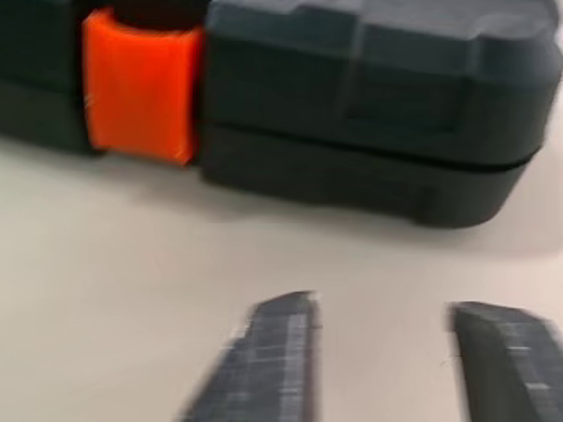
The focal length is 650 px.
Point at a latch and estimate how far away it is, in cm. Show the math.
Position in the image: (136, 83)
Edge pixels: (132, 153), (142, 30)
Size in the image = sqrt((142 - 132)^2 + (153 - 30)^2) = 123 px
Real size ≈ 3.5 cm
Distance from the camera = focal length * real size / size in the image = 650 * 3.5 / 123 = 18.5 cm
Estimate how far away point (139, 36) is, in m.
0.16
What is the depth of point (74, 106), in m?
0.18
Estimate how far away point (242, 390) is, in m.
0.07
